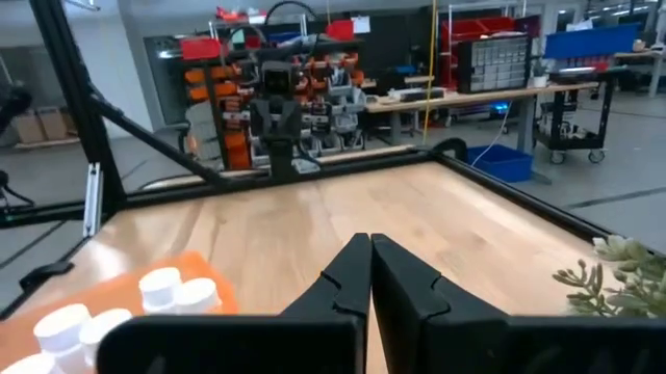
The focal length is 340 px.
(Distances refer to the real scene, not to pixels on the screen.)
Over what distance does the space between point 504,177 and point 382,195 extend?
83.96 inches

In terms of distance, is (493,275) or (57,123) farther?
(57,123)

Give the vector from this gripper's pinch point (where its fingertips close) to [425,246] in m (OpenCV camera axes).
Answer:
(0.112, 0.060, 0.346)

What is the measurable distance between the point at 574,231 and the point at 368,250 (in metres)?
0.47

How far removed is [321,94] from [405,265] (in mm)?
2213

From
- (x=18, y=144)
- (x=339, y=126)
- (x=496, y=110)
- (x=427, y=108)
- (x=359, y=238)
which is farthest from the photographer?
(x=18, y=144)

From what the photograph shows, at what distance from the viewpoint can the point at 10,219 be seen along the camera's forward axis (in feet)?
2.21

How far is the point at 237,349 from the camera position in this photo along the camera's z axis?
34 millimetres

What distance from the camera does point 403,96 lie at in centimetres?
237.4

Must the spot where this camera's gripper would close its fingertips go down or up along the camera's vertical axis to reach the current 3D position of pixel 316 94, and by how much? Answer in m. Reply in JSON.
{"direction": "up", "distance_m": 0.637}

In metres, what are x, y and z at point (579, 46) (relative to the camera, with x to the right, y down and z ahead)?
(1.663, -0.971, 2.265)

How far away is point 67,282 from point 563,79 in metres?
2.95

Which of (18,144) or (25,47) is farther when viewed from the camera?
(18,144)

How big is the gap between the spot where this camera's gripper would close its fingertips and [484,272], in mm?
334

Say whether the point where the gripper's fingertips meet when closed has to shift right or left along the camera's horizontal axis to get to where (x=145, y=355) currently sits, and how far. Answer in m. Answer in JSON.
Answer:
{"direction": "left", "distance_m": 0.030}

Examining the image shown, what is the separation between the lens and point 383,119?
2.63 m

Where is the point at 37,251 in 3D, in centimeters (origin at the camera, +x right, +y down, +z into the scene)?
(-214.2, 45.7, 240.4)

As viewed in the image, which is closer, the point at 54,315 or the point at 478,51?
the point at 54,315

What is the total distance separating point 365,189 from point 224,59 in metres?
1.81

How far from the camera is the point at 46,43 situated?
57.8 centimetres

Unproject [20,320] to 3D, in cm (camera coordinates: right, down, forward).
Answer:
(-36.2, 15.2, 38.5)

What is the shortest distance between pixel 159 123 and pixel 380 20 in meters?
3.27

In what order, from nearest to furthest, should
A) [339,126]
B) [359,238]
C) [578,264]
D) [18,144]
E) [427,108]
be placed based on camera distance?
[359,238]
[578,264]
[427,108]
[339,126]
[18,144]

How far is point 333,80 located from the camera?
213.9 cm

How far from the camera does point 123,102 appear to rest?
452.6 cm

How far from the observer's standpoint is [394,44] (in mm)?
3774

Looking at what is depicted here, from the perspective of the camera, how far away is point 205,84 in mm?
2178
